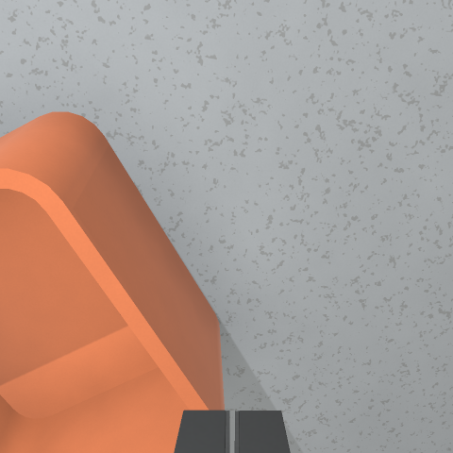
In the left-right direction, the bin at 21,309 is displaced from the claw by eleven centimetres left.
The bin sits twenty-seven centimetres from the camera.
To line the gripper up with the surface at 286,420, it needs to move three centimetres right.
